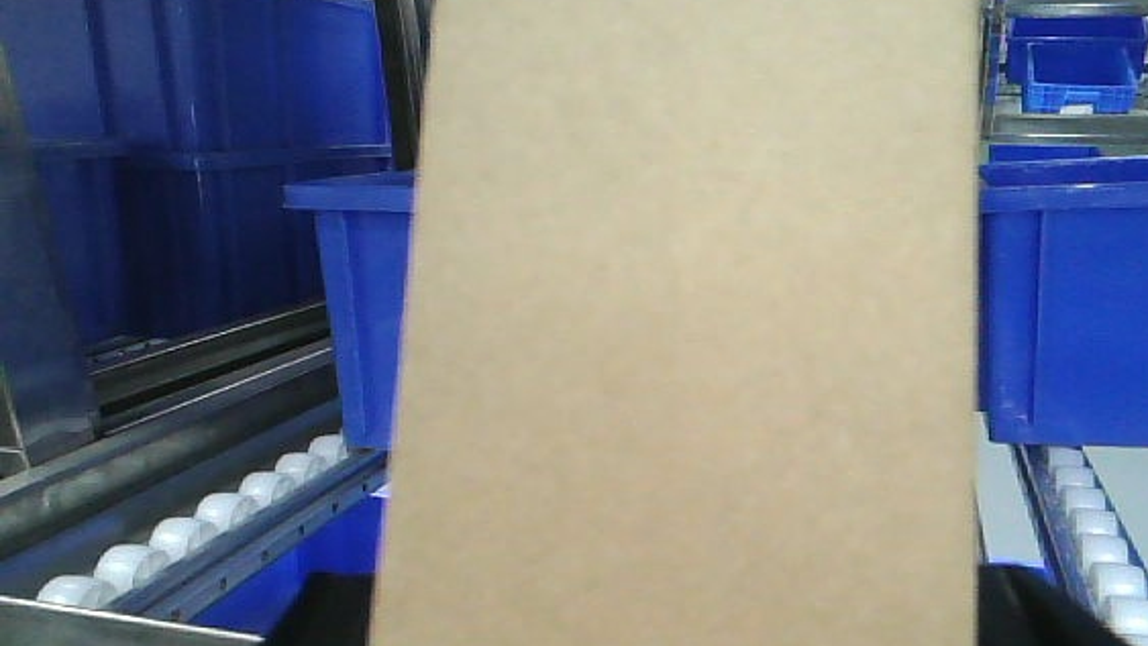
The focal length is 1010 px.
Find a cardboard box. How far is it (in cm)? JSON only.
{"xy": [684, 371], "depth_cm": 8.2}
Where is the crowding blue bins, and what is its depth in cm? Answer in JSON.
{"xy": [1142, 312], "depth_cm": 62.6}
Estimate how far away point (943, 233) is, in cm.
8.3
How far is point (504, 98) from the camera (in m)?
0.09
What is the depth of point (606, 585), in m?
0.08
